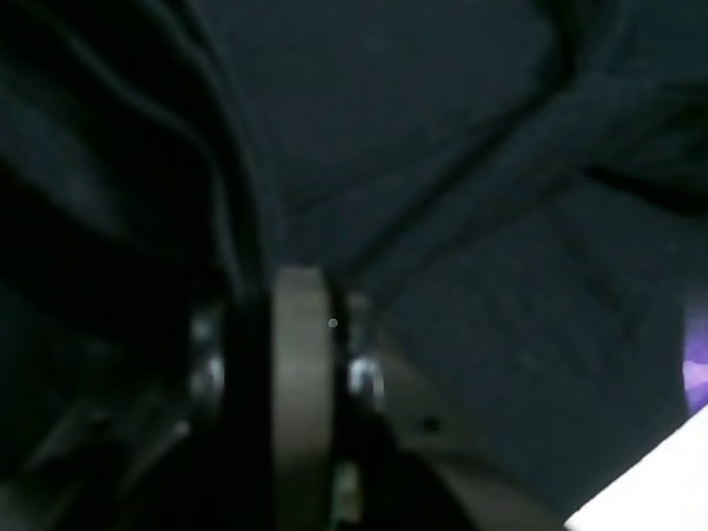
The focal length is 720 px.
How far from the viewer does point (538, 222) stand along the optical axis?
0.645 feet

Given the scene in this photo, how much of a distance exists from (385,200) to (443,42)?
0.049 m

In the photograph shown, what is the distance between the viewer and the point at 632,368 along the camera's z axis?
19.2 cm

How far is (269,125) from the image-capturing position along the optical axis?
0.182 meters

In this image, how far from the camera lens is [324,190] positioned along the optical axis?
179 mm

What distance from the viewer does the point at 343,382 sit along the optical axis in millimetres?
95

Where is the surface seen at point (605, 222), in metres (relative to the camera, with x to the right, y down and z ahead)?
(0.066, -0.011, 0.202)

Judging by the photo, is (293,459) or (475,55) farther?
(475,55)

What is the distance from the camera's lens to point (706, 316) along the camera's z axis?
0.666 feet

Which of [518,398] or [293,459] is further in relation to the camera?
[518,398]

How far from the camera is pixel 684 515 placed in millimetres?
190

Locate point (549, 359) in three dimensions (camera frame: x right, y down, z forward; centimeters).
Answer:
(4.8, 2.4, 18.7)

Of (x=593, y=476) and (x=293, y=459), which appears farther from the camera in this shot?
(x=593, y=476)

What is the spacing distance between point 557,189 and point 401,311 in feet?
0.181

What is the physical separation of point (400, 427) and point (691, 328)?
0.469 feet

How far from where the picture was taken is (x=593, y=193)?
202 millimetres

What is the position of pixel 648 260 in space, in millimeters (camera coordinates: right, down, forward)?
(77, -1, 202)

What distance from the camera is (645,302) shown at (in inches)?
7.78

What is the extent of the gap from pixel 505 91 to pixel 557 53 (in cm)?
2.0

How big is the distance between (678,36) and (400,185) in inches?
3.70

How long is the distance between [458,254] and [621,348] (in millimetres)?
49
